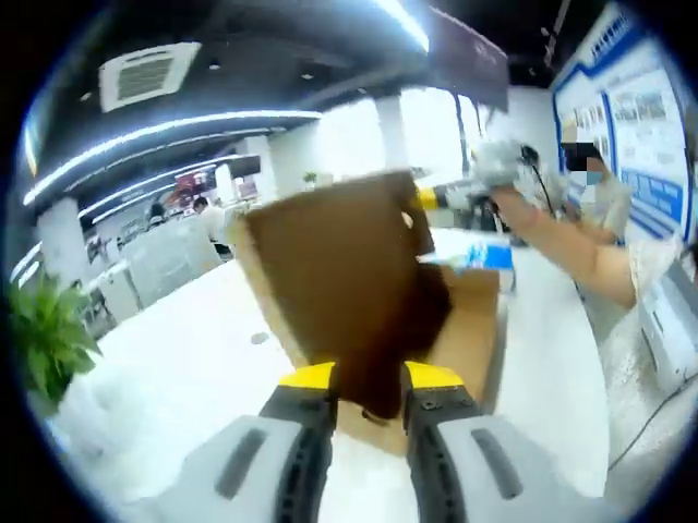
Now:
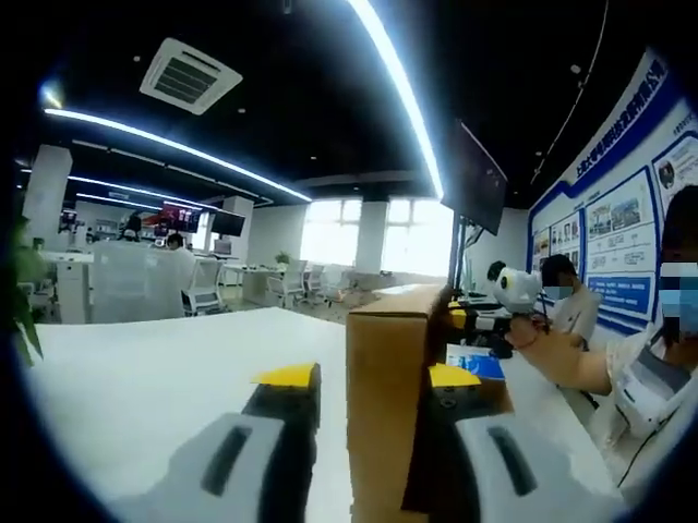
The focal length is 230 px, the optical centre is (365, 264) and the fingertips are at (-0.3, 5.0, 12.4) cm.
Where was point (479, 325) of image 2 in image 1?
[452, 203]
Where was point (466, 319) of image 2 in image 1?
[436, 199]
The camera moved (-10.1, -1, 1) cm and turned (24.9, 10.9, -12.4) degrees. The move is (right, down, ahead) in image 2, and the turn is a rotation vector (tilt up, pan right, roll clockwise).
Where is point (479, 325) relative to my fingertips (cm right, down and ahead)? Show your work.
Match in image 1: (452, 203)
Lens distortion: too large to triangulate
Depth ≈ 31.6 cm
Right of the camera ≈ 17.7 cm
Down from the camera ≈ 9.4 cm
From the fingertips = (right, down, depth) - fingertips = (17.7, 9.4, 31.6) - (-0.3, 5.0, 12.4) = (18.0, 4.4, 19.2) cm
Would closing now pinch that exact spot? no
